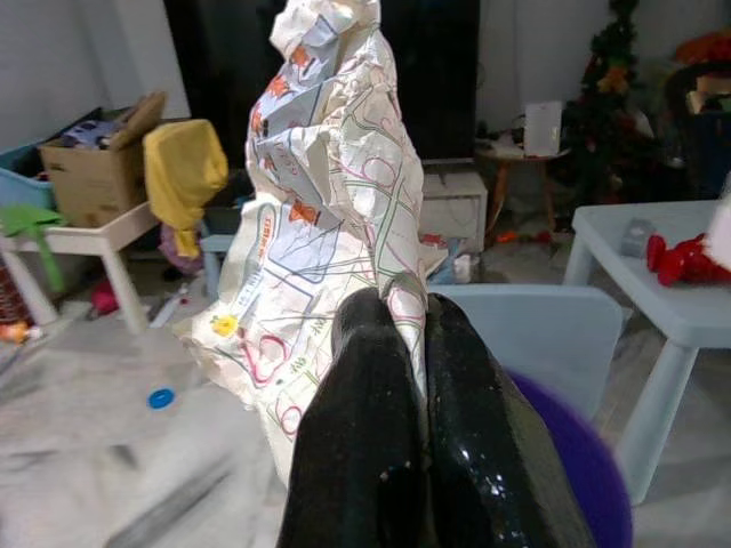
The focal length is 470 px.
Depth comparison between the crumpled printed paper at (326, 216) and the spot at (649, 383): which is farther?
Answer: the spot at (649, 383)
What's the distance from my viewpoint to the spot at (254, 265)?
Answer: approx. 15.8 centimetres
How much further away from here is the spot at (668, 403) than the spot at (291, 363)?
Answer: approx. 69.9 centimetres
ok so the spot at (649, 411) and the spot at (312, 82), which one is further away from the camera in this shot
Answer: the spot at (649, 411)
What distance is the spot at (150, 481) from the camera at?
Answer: approx. 104.4 centimetres
